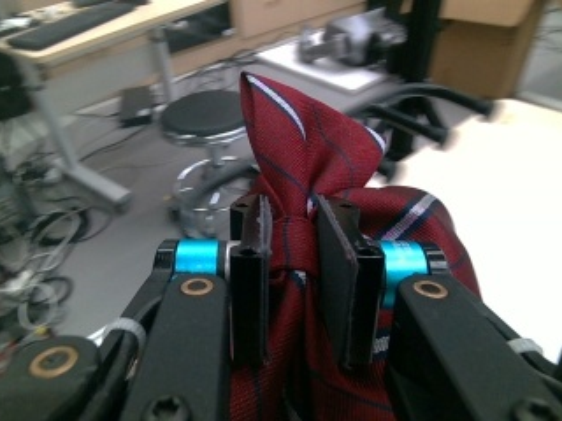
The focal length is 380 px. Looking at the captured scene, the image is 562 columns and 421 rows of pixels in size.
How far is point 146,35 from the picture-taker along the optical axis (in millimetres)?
1672

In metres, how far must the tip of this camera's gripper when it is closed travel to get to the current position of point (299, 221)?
0.006

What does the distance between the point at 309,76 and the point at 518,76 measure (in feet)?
3.601

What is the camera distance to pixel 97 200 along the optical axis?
155.0cm

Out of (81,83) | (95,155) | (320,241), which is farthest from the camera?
(95,155)

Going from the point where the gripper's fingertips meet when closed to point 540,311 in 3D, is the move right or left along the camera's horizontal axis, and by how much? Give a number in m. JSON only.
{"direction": "right", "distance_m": 0.216}

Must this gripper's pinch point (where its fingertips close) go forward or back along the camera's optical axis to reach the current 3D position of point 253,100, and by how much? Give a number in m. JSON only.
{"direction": "forward", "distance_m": 0.022}

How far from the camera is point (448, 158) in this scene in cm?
52.3

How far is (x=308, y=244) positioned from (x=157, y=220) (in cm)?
143.2

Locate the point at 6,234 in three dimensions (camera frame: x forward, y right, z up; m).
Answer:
(1.312, -1.000, -0.086)

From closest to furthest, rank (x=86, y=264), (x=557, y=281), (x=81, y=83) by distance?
(x=557, y=281) < (x=86, y=264) < (x=81, y=83)

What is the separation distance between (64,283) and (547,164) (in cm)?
131.2

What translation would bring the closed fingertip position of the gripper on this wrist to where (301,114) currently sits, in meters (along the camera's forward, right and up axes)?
(0.023, 0.005, 0.042)

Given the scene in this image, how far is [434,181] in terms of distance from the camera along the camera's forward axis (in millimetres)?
480

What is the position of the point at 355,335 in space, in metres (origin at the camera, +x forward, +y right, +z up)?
(0.083, 0.016, -0.027)

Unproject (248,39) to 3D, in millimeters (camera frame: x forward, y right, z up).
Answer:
(2785, -243, 1259)

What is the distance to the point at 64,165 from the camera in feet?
5.368

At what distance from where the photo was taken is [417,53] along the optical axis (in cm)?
133.5

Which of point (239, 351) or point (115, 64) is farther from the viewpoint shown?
point (115, 64)

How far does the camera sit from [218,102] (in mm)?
1176

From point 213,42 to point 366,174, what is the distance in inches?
109.48

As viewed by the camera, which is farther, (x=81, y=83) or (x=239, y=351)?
(x=81, y=83)

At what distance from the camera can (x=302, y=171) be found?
13.0 cm

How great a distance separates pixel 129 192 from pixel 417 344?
5.157ft

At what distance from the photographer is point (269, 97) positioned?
135mm

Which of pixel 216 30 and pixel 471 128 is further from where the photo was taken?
pixel 216 30
